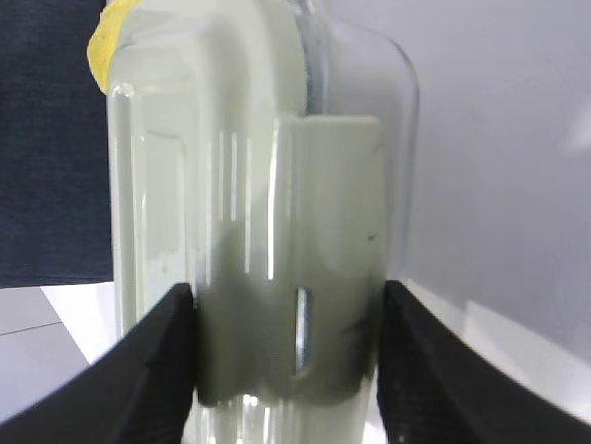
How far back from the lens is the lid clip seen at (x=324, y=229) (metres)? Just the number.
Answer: 0.096
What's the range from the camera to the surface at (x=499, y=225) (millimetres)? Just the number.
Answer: 129
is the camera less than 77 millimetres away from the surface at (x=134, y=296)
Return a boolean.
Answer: false
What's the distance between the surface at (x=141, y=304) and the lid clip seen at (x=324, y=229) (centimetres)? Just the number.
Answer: 7.7
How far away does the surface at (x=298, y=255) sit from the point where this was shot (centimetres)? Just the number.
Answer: 9.6
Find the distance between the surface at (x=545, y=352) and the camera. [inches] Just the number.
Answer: 4.8
